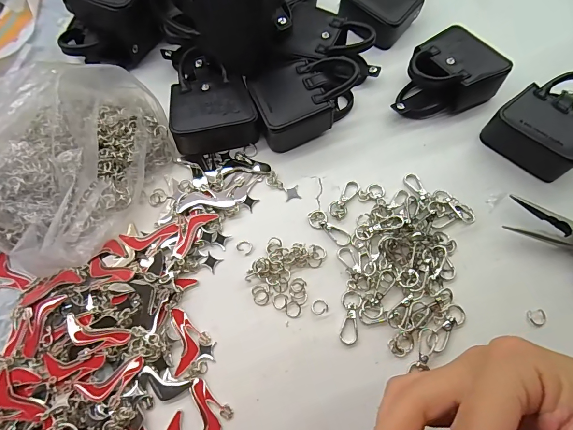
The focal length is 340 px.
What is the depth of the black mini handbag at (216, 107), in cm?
32.0
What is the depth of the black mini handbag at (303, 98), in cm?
32.3
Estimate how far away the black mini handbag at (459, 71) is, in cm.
33.5
